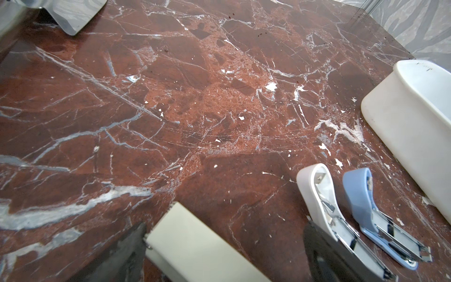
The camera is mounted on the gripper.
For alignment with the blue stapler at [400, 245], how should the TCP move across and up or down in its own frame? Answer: 6.3 inches right / 2.2 inches down
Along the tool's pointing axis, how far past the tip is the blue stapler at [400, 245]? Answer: roughly 1.0 inches
